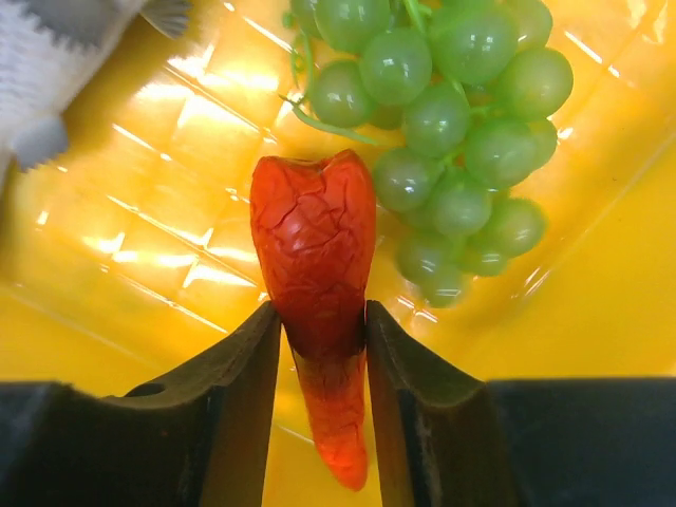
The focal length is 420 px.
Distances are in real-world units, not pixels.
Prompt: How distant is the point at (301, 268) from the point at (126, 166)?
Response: About 81 millimetres.

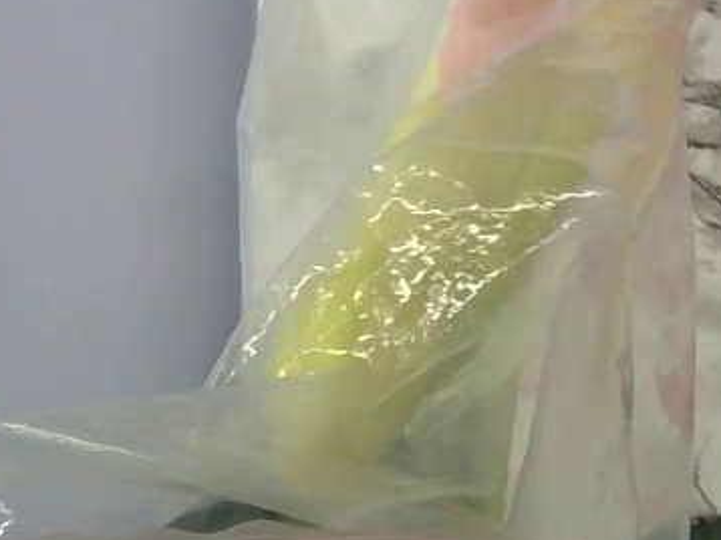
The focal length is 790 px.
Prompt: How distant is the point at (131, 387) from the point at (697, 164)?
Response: About 373 millimetres.

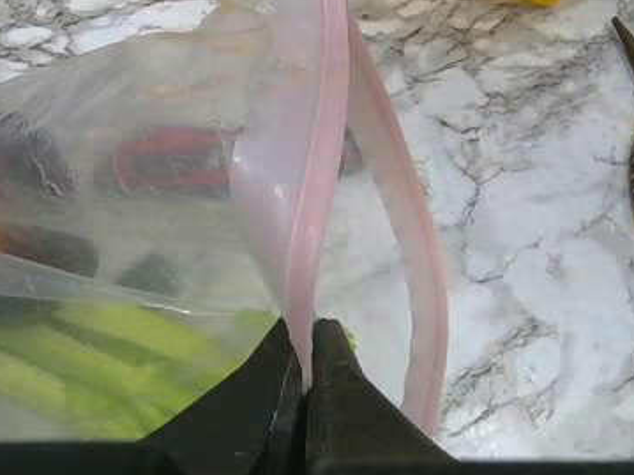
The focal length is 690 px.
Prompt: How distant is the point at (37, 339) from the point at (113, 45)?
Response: About 155 millimetres.

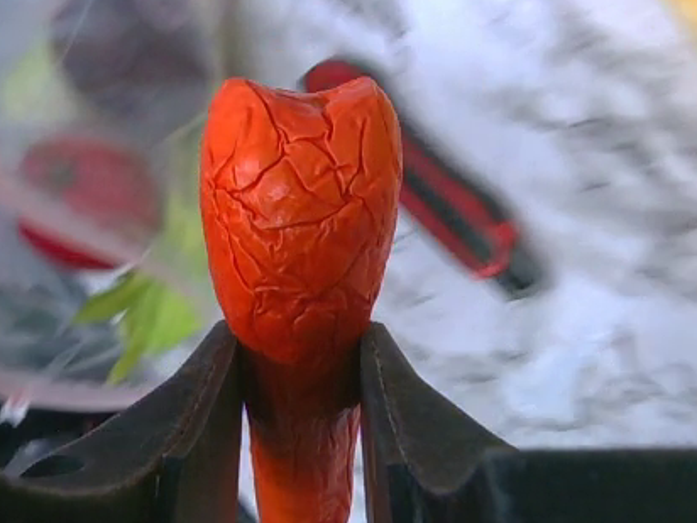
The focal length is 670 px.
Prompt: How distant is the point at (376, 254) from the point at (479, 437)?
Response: About 42 millimetres.

